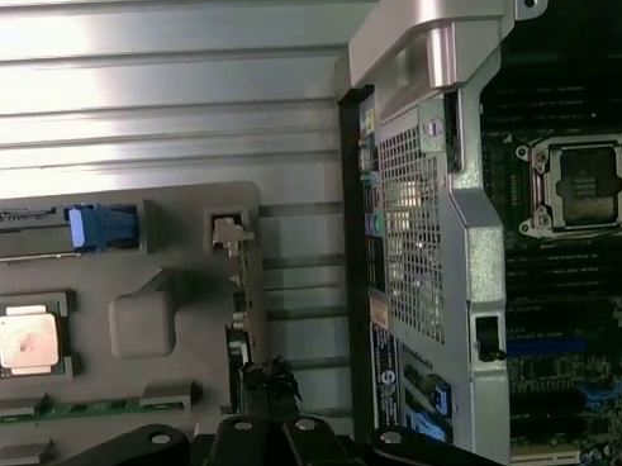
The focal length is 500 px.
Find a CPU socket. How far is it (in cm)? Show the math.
Location: (585, 176)
Edges: (581, 135), (586, 235)
Size in pixels = sqrt((586 - 581)^2 + (235 - 135)^2) = 100 px
Actual size: about 7.4 cm
Depth = focal length * actual size / size in pixels = 500 * 7.4 / 100 = 37.0 cm
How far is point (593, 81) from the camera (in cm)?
36.1
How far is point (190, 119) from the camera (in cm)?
37.5
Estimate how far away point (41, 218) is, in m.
0.222
